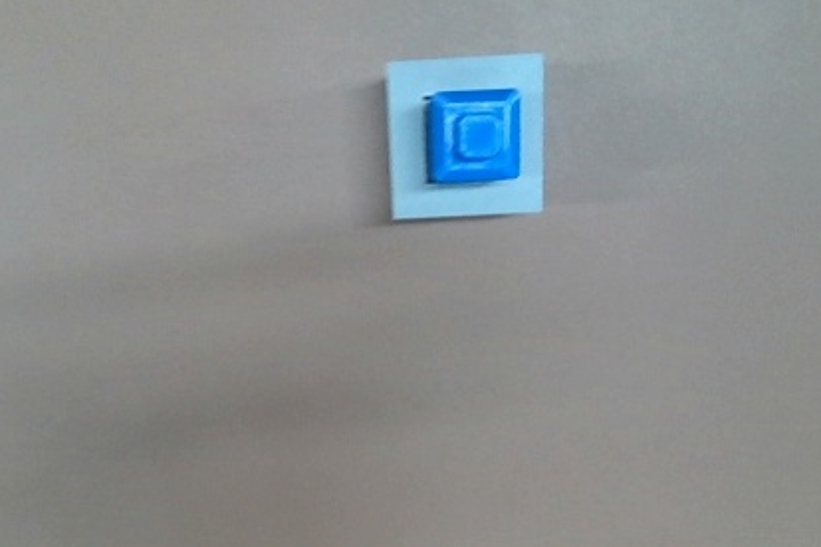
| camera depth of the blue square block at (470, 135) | 44.0 cm. |
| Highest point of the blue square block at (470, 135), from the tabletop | 9.3 cm. |
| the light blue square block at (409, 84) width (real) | 9.1 cm. |
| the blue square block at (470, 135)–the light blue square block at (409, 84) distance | 4.9 cm. |
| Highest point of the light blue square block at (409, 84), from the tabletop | 7.8 cm. |
